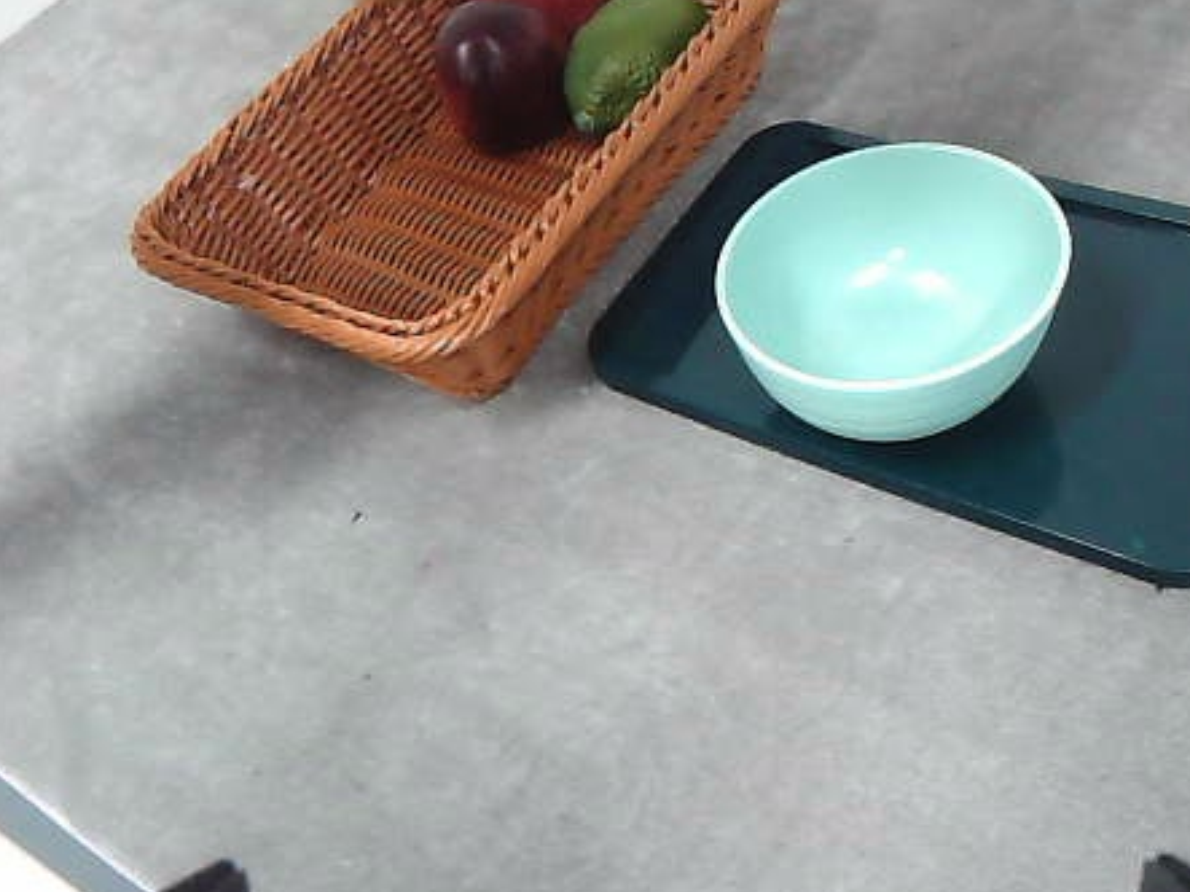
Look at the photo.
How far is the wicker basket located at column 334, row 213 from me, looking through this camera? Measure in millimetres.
568 mm
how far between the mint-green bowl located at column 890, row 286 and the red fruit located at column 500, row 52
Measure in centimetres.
20.4 cm
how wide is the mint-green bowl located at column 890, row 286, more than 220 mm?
no
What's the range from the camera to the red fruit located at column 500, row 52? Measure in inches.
20.6 in
